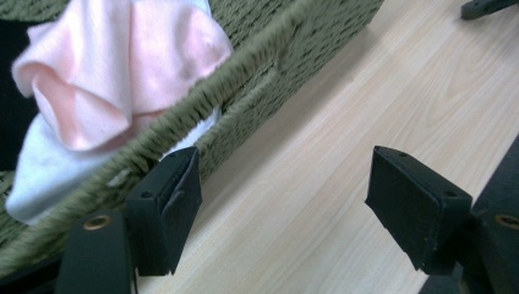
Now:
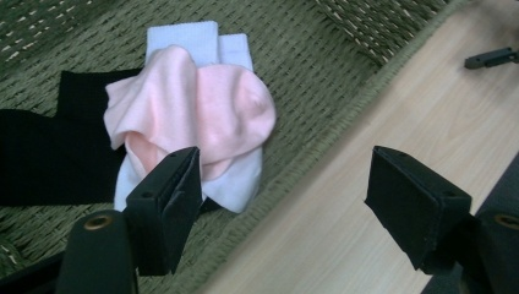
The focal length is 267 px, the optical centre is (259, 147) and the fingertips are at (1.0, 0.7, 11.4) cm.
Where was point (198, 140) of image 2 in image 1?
[134, 85]
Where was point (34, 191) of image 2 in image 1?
out of view
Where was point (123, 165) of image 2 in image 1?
[36, 117]
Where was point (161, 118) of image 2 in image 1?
[81, 53]
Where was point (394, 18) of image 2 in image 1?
out of view
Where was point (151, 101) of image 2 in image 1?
[70, 33]
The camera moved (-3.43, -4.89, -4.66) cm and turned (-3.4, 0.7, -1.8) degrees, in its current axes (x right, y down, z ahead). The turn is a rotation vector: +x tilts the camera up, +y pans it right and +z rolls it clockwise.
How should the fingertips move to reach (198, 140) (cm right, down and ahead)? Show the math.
Same point in image 1: (134, 85)
Lens distortion: small
Corrected for the turn = (134, 85) rotated by (3.4, -0.7, 1.8) degrees = (130, 64)
Disparity in y = 64 - 140 = -76 px
Pixels from centre = 64 - 147 = -83 px
Depth = (focal length × move down - pixels from centre × move ahead) / disparity = (267 × (-4.89) - (-83) × (-4.66)) / (-76) = (-1305.63 - 386.78) / (-76) = -1692.41 / (-76) = 22.3 cm
Right of the camera = (x - centre x) × depth / focal length = (198 - 259) × 22.3 / 267 = -5.1 cm
Down from the camera = (y - centre y) × depth / focal length = (140 - 147) × 22.3 / 267 = -0.6 cm
Offset = (right, down, depth) - fingertips = (-5.1, -0.6, 22.3) - (1.0, 0.7, 11.4) = (-6.1, -1.3, 10.9) cm
Would closing now pinch that exact spot? no
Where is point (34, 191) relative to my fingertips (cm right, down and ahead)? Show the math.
Same point in image 1: out of view, so can't triangulate
Estimated depth ≈ 22.0 cm
Right of the camera ≈ -18.8 cm
Down from the camera ≈ 3.7 cm
Offset = (right, down, depth) - fingertips = (-18.8, 3.7, 22.0) - (1.0, 0.7, 11.4) = (-19.8, 3.0, 10.6) cm
Would closing now pinch that exact spot? no
